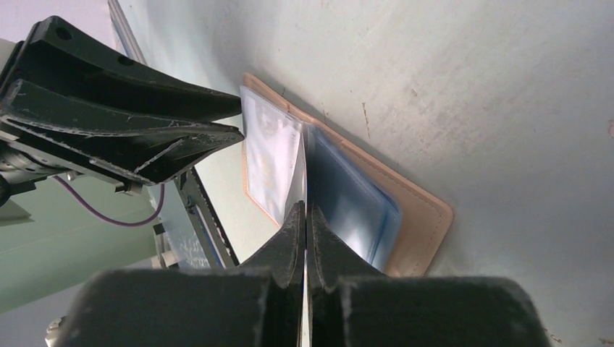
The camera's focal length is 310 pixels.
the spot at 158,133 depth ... 19 cm.
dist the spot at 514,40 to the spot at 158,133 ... 18 cm.
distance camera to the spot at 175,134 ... 20 cm.
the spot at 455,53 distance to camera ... 10 cm.
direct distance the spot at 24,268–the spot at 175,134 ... 191 cm.
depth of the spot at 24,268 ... 150 cm.
